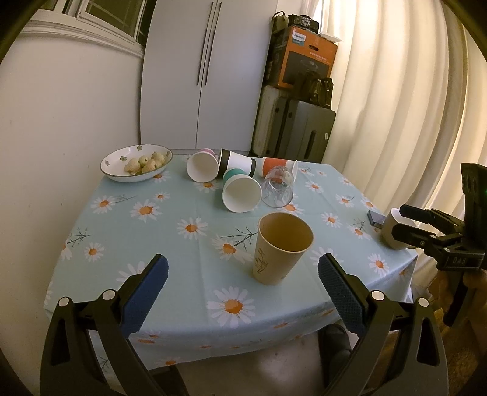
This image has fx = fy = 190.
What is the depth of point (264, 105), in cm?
142.6
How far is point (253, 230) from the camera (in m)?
0.34
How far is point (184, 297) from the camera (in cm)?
21.3
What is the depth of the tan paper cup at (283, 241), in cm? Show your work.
Physical span ≈ 9.5 cm
Opposite edges: (279, 282), (287, 213)
Span in pixels = √((287 − 279)² + (282 − 213)²) = 69 px
Depth = focal length × physical span / span in pixels = 190 × 9.5 / 69 = 26.2 cm
